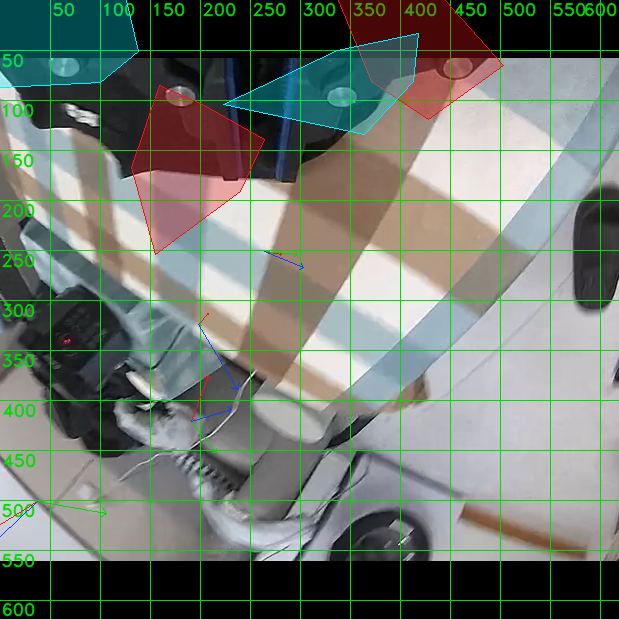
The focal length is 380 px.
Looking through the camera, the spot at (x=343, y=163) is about 0.24 m away.
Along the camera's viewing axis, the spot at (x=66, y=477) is 2.06 m out.
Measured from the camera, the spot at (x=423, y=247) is 0.26 m away.
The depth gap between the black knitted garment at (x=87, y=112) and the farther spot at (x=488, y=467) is 1.16 m.
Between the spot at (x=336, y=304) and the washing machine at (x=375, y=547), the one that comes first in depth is the spot at (x=336, y=304).
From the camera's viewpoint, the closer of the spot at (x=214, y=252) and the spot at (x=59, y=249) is the spot at (x=214, y=252).
